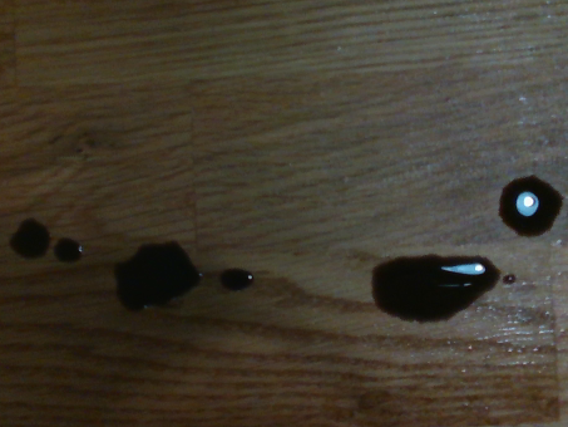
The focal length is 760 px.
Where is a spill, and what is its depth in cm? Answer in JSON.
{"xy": [416, 289], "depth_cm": 20.5}
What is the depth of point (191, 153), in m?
0.21
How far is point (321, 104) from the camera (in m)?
0.21
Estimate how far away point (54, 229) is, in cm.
20.6
